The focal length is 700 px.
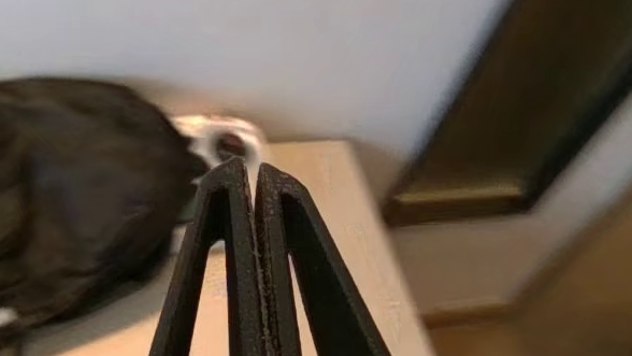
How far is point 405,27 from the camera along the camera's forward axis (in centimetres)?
80.5

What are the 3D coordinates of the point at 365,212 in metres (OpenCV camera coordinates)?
(0.056, 0.042, 0.856)

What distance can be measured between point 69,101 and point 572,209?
93.9 cm

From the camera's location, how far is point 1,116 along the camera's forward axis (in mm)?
657

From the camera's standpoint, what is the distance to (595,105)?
110.2 cm

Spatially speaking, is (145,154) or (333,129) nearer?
(145,154)

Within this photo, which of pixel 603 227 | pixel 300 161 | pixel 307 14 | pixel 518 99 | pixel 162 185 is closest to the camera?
pixel 162 185

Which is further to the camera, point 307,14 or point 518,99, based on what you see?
point 518,99

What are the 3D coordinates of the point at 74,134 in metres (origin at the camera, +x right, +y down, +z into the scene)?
(-0.236, -0.043, 0.661)

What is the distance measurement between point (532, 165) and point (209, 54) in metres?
0.657

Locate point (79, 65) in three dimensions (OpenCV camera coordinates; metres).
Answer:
(-0.245, -0.118, 0.703)

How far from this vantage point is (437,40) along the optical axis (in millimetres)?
841

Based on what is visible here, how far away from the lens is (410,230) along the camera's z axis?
119.7cm

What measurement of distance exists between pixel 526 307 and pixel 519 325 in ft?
0.172

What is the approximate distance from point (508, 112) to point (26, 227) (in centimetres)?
70.2

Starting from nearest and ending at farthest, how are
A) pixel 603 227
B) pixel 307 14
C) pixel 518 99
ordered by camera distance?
pixel 307 14 < pixel 518 99 < pixel 603 227

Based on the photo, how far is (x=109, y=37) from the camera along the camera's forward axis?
26.96 inches

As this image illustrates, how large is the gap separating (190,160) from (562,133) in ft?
2.159

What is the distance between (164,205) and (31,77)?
0.671 feet

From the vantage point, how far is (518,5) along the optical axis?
0.831m

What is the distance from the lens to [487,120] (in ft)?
3.442

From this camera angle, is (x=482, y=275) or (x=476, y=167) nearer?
(x=476, y=167)

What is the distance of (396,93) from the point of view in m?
0.896
